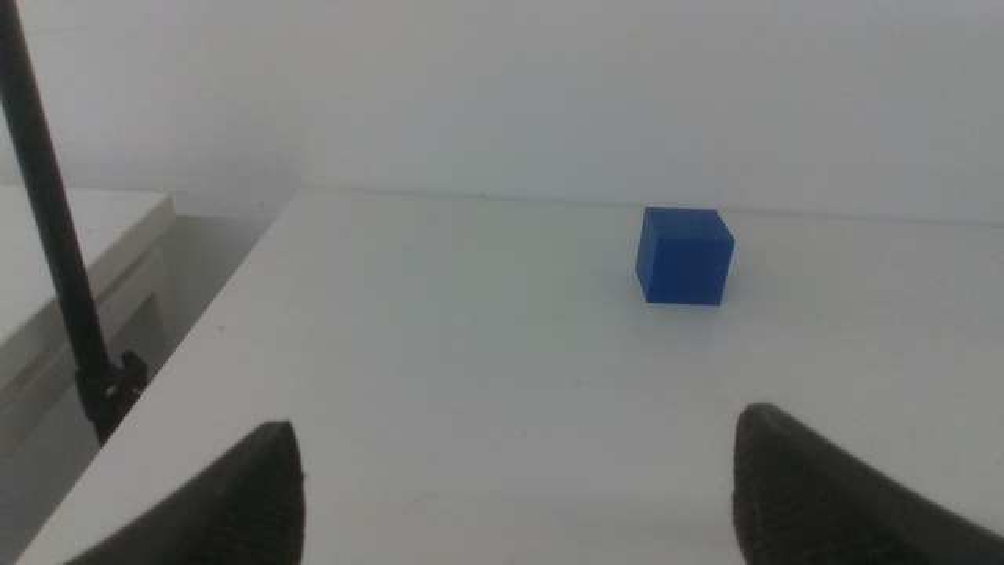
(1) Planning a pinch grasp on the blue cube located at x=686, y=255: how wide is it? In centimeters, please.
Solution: 6.3 centimeters
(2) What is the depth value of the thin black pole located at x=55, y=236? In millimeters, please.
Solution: 429 millimeters
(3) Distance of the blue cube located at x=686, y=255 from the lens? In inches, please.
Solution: 18.4 inches
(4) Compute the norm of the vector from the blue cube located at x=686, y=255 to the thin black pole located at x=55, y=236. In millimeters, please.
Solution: 391 millimeters
